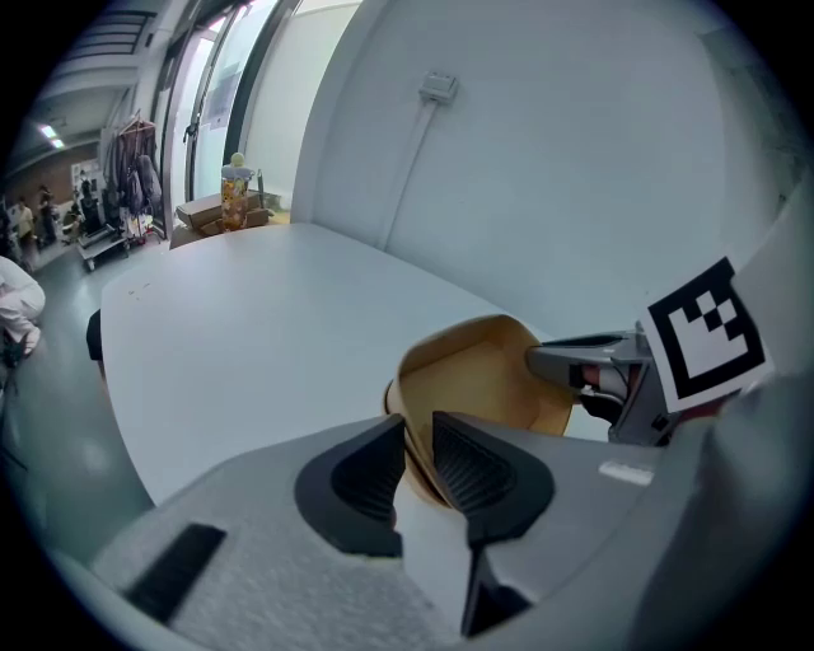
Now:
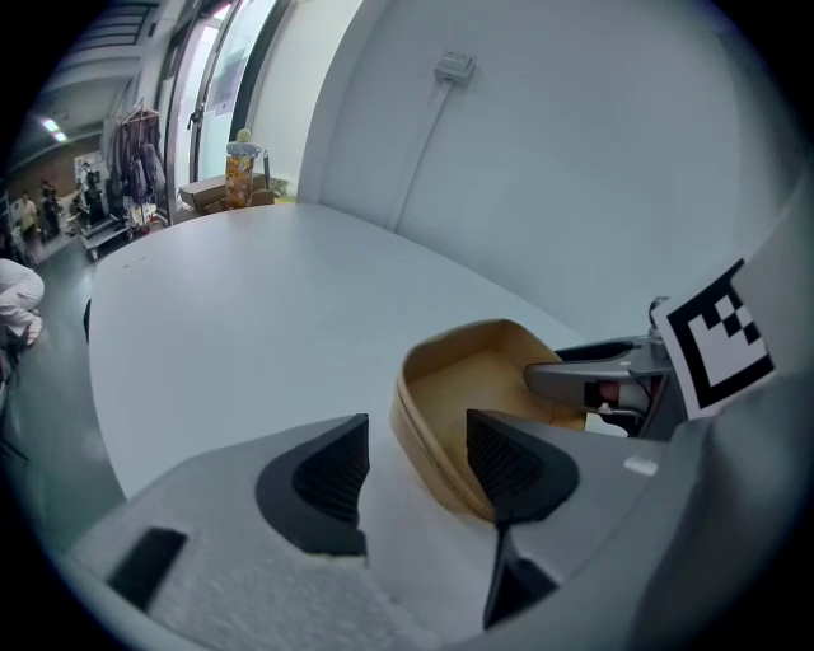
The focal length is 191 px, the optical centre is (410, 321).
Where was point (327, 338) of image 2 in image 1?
[319, 364]
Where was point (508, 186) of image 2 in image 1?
[492, 203]
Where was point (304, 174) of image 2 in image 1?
[297, 193]
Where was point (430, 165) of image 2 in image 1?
[417, 185]
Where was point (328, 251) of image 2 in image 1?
[320, 275]
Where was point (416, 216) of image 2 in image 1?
[405, 234]
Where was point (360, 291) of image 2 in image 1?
[349, 317]
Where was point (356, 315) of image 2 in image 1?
[345, 341]
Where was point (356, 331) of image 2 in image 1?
[345, 356]
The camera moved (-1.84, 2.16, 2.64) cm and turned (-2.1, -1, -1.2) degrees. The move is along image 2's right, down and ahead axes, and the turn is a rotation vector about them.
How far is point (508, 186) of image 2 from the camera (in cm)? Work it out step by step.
Same point in image 1: (492, 203)
Lens distortion: too large to triangulate
Depth ≈ 40.6 cm
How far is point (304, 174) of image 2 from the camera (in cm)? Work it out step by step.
Same point in image 1: (297, 193)
Lens distortion: too large to triangulate
Depth ≈ 49.1 cm
